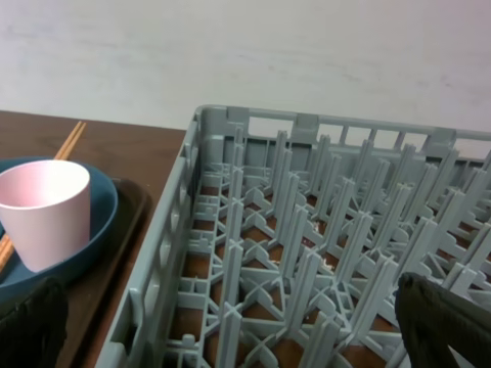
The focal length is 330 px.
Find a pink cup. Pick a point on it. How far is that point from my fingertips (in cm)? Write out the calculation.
Where the fingertips would meet: pixel (223, 304), depth: about 9.5 cm
Pink cup: pixel (39, 193), depth: about 30.4 cm
Forward = object depth - fingertip depth = 30.4 - 9.5 = 20.9 cm
Right of the fingertips: about -17.0 cm
Down from the fingertips: about -2.5 cm
Total distance = sqrt(forward^2 + right^2 + down^2) = sqrt(20.9^2 + (-17.0)^2 + (-2.5)^2) = 27.1 cm
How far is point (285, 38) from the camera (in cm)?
51.1
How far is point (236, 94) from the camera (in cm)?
56.3
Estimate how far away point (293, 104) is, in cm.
56.4
